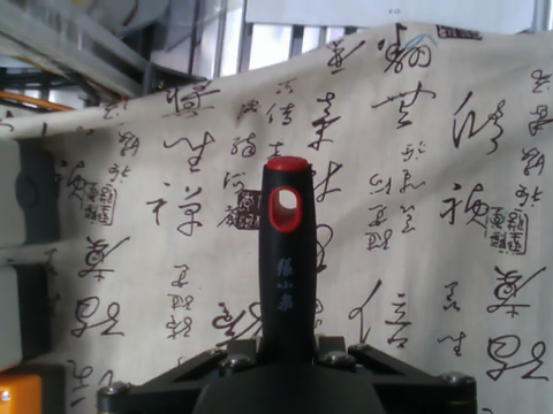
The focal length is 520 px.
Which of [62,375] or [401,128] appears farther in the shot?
[62,375]

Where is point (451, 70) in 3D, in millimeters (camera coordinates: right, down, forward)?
(125, -98, 370)

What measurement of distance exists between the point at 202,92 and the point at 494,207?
0.728 feet

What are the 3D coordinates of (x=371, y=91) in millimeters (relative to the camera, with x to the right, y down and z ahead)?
(70, -86, 382)

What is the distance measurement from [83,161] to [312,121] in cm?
18.3

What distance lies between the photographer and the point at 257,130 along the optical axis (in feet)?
1.285

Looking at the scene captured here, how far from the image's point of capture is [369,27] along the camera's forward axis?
0.387 meters

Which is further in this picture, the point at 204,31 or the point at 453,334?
the point at 204,31

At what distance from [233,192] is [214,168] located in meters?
0.023

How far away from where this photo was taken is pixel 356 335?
1.229 feet

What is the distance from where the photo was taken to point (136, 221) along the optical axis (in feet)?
1.324

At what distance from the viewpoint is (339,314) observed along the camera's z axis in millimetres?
378

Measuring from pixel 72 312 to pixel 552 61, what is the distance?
1.308 ft

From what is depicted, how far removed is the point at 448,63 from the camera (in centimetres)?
36.9

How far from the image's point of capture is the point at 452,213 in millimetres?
369

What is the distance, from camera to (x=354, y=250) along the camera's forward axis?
0.377 m

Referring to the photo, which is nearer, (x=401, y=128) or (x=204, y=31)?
(x=401, y=128)

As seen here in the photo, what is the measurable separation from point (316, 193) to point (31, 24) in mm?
207

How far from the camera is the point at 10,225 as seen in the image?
0.359 metres

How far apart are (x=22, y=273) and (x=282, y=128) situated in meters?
0.218

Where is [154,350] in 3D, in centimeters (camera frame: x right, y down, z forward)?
(-9.1, 10.8, 39.7)
